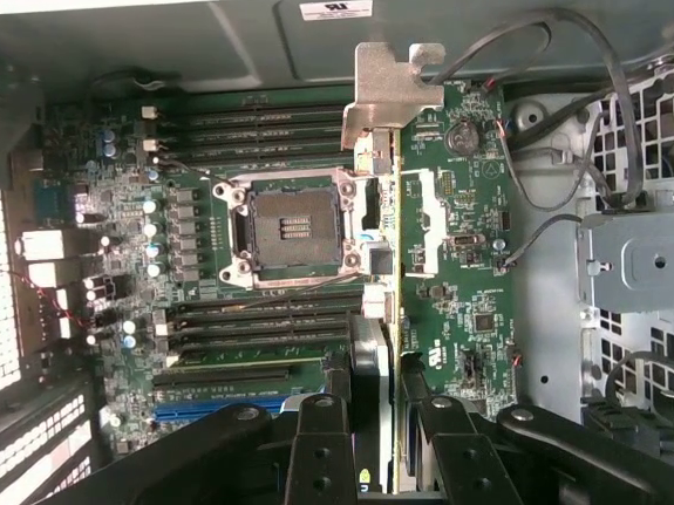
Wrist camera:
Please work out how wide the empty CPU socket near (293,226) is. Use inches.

About 3.3 in.

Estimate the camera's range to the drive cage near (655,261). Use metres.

Somewhere near 0.232 m.

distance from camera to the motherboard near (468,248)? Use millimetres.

I'd estimate 307 mm.

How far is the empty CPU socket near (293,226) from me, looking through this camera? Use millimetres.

Approximately 303 mm.

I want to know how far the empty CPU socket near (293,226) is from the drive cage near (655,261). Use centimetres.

About 20.5 cm apart.

